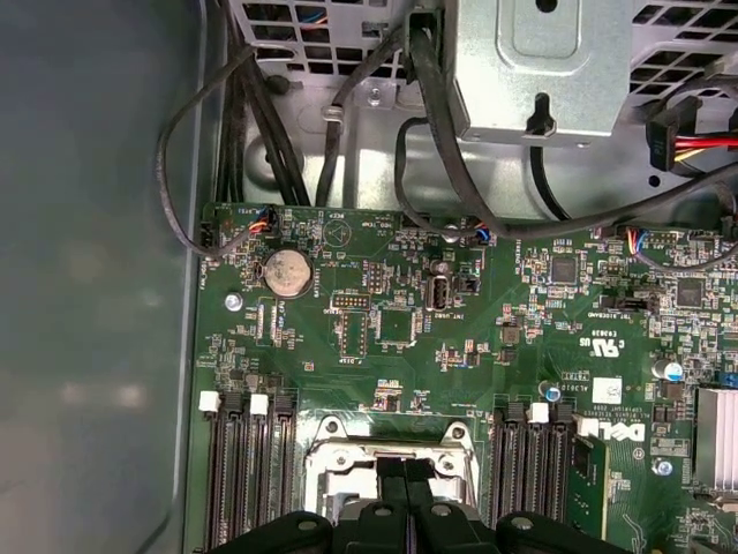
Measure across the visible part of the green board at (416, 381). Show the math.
Actual size ≈ 22.6 cm
Opposite edges: (194, 378), (696, 385)
Apparent size = √((696 - 194)² + (385 - 378)²) = 502 px
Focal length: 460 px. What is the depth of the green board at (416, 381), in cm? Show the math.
Depth = focal length × actual size / apparent size = 460 × 22.6 / 502 = 20.7 cm
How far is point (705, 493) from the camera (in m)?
0.203
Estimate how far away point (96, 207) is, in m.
0.129
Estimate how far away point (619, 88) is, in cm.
12.3
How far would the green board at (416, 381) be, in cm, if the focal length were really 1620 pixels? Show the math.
Depth = focal length × actual size / apparent size = 1620 × 22.6 / 502 = 72.9 cm
